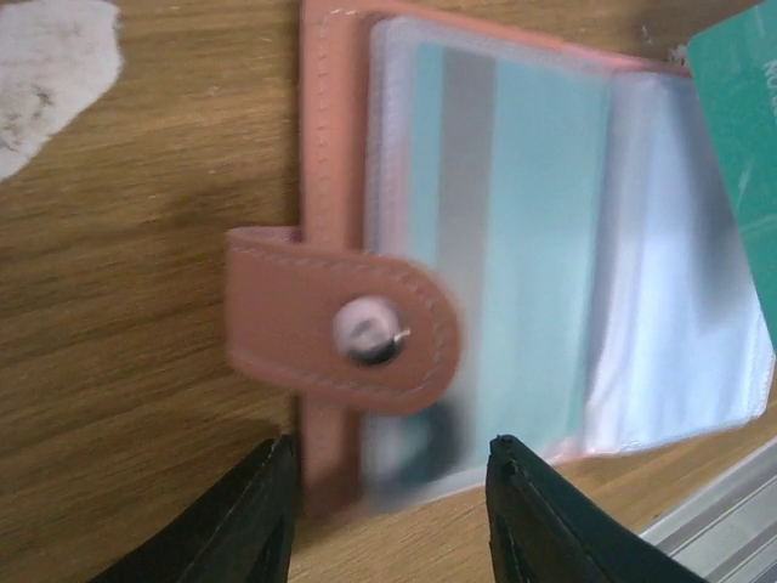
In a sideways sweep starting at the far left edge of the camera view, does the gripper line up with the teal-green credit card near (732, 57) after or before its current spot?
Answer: After.
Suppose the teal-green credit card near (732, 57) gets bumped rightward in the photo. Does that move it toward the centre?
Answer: No.
